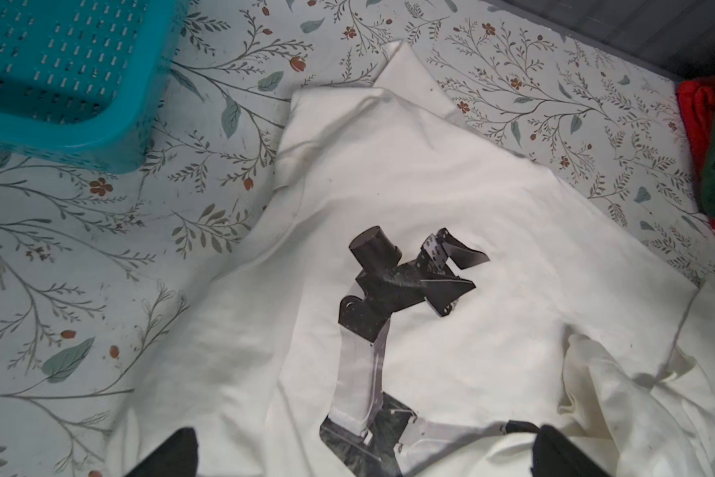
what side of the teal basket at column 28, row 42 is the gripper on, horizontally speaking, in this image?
Right.
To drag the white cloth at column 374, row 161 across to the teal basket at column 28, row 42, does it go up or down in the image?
Up.
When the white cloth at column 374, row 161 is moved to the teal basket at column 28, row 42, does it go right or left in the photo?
Left.
